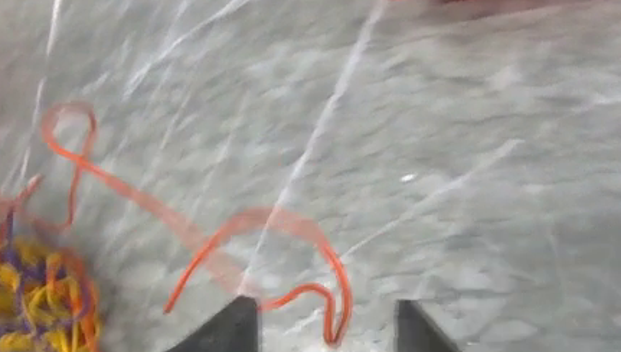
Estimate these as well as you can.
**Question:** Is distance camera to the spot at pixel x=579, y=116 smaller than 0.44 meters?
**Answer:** yes

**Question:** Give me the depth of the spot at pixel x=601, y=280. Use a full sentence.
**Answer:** The distance from the camera to the spot at pixel x=601, y=280 is 0.222 meters.

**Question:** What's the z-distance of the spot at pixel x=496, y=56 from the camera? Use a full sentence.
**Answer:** In camera coordinates, the spot at pixel x=496, y=56 has a depth of 0.266 meters.

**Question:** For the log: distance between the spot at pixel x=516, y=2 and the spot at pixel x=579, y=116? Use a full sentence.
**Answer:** The estimated distance from the spot at pixel x=579, y=116 to the spot at pixel x=516, y=2 is 0.060 meters.

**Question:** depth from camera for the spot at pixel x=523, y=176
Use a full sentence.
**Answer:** The spot at pixel x=523, y=176 sits 0.245 meters from the camera.

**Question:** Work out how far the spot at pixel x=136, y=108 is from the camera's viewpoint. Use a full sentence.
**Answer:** The range from the camera to the spot at pixel x=136, y=108 is 0.330 meters.

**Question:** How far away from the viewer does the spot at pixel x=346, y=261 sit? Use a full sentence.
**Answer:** The spot at pixel x=346, y=261 sits 0.261 meters from the camera.

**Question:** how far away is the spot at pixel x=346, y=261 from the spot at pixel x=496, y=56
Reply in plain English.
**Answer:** Straight-line distance, the spot at pixel x=496, y=56 to the spot at pixel x=346, y=261: 0.107 meters.

